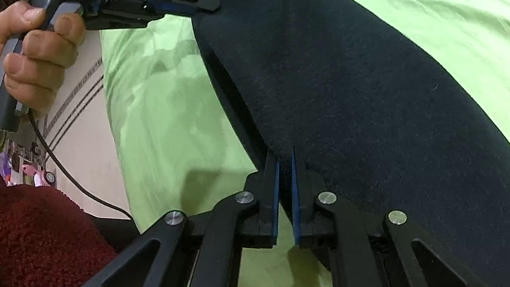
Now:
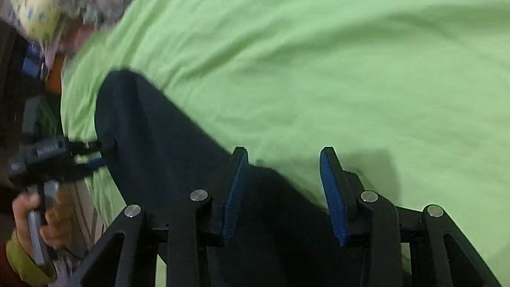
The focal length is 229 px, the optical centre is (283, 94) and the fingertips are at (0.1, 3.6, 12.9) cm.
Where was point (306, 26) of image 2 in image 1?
[455, 0]
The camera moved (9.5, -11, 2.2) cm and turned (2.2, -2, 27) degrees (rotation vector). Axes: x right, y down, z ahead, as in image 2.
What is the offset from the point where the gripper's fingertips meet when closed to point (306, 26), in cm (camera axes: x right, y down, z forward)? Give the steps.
In image 1: (455, 0)
Lens distortion: too large to triangulate
Depth by eye ≈ 13.6 cm
Right of the camera ≈ 1.4 cm
Down from the camera ≈ -4.2 cm
Offset = (right, down, depth) − fingertips = (1.4, -4.2, 13.6) − (0.1, 3.6, 12.9) = (1.3, -7.8, 0.7) cm
Would closing now pinch that exact spot? no
